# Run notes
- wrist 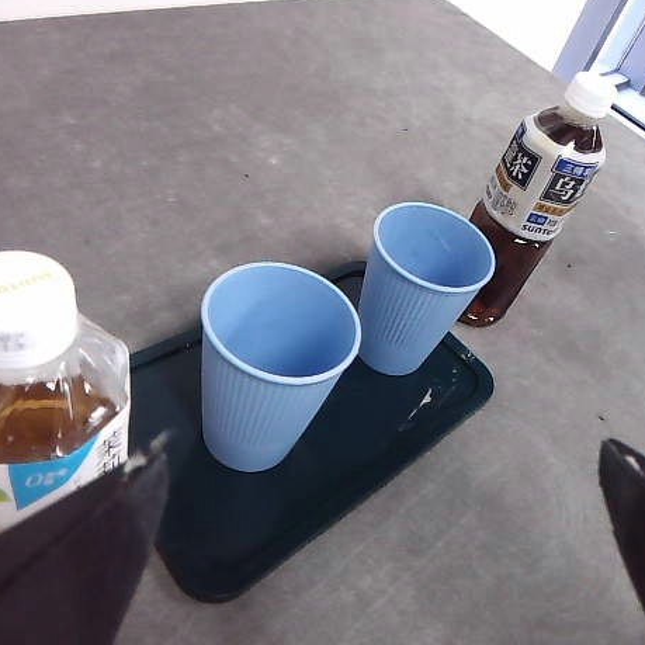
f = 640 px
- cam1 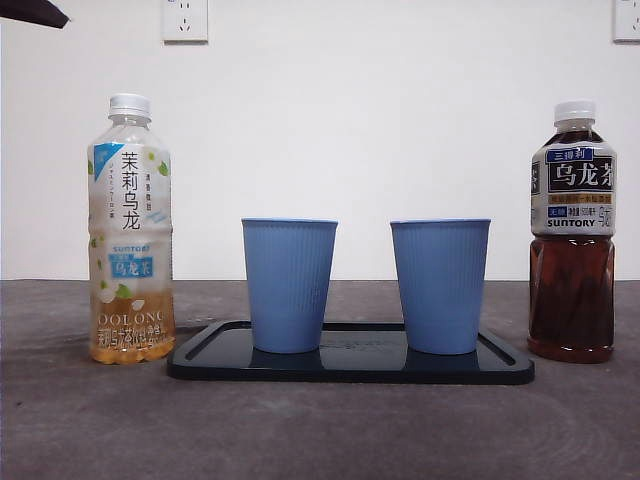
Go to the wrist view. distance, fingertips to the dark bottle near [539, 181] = 356 mm
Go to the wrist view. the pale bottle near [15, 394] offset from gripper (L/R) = left 108 mm
